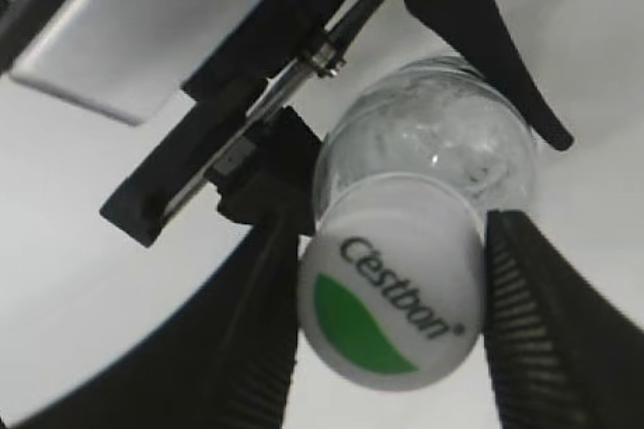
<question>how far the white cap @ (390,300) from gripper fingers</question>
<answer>About 0.7 centimetres straight-line.</answer>
